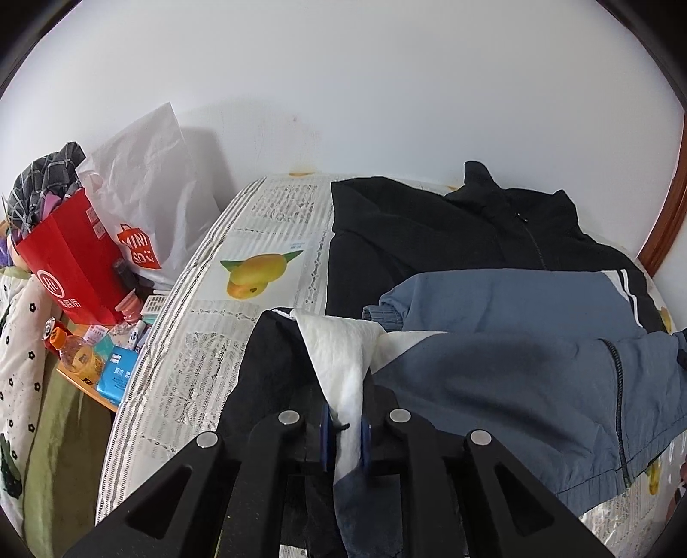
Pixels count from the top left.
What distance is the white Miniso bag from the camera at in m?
Roughly 0.294 metres.

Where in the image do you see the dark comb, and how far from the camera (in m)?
I don't see the dark comb anywhere in the frame.

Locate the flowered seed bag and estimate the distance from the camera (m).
The camera can't see the flowered seed bag from here.

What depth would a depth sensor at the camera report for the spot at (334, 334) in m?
Estimated at 0.109 metres.

